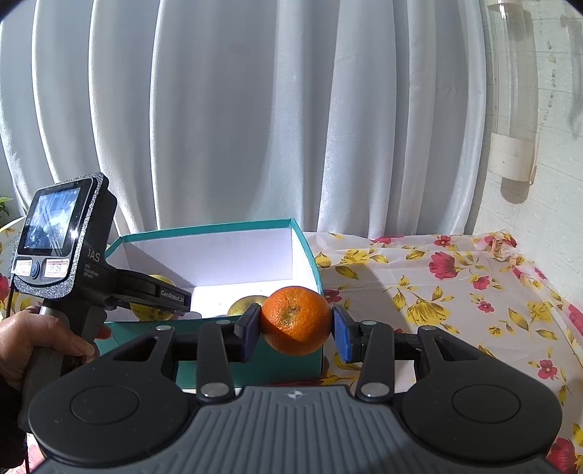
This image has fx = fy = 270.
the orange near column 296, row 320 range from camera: 11.4 cm
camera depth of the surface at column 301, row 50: 39.8 cm
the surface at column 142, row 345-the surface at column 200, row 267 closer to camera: the surface at column 142, row 345
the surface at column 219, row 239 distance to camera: 40.2 cm
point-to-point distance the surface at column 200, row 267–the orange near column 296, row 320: 34.0 cm
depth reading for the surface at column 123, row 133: 41.0 cm
